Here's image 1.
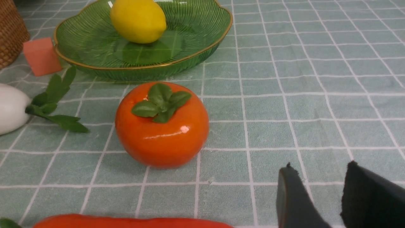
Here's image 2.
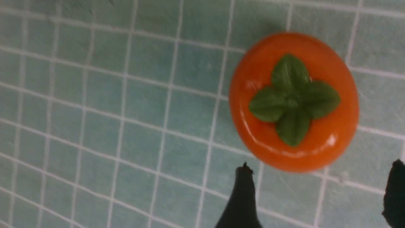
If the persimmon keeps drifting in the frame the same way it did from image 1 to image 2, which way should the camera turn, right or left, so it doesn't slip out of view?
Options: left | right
right

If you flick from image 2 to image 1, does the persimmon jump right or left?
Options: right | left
left

